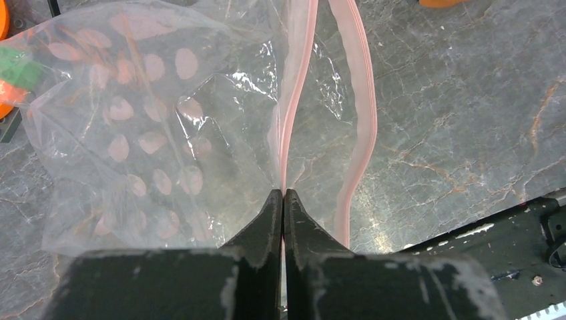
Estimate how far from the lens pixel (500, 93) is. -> Roughly 32.0 centimetres
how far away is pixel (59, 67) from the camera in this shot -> Roughly 29.5 centimetres
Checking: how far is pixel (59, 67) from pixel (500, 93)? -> Roughly 47.6 centimetres
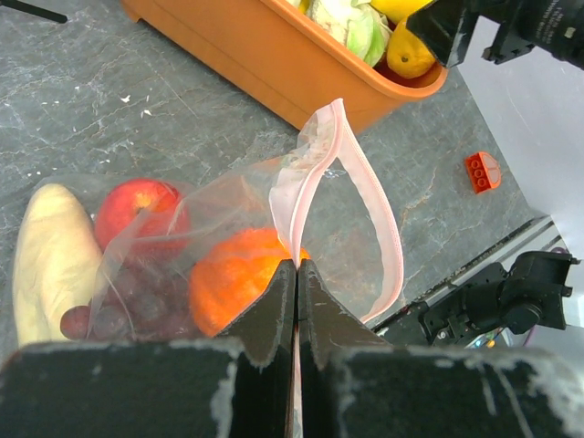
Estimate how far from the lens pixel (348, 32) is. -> Roughly 41.3 centimetres
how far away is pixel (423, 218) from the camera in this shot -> Roughly 57.6 centimetres
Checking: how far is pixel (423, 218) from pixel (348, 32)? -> Roughly 28.8 centimetres
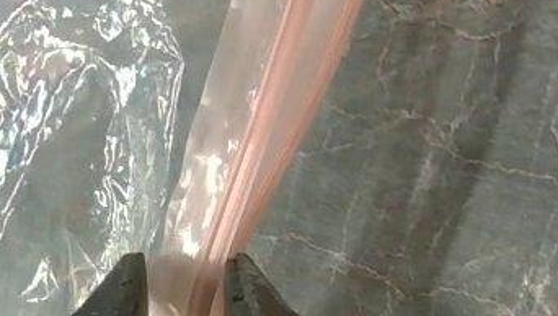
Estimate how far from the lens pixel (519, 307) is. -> Roughly 15.4 centimetres
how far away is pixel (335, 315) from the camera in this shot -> Roughly 18.0 centimetres
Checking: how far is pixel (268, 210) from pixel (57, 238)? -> Roughly 10.1 centimetres
